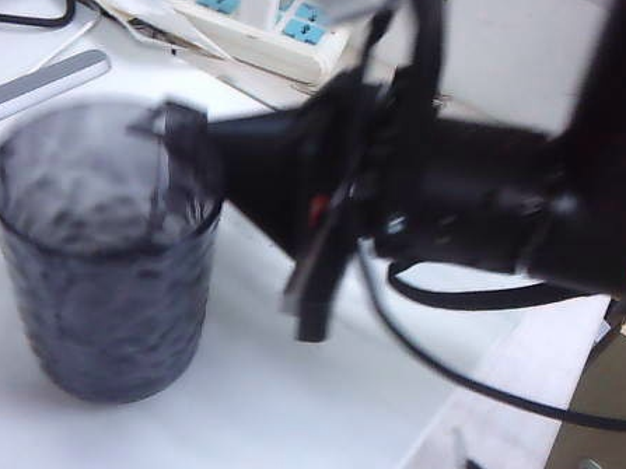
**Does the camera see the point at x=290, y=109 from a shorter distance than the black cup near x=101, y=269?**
Nope.

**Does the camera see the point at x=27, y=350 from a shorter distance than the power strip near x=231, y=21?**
Yep.

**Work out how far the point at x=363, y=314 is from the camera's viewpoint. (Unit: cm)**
33.9

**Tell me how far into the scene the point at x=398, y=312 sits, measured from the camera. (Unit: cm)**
34.6

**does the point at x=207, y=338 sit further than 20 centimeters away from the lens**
Yep.

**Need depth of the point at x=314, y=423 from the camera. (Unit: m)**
0.288

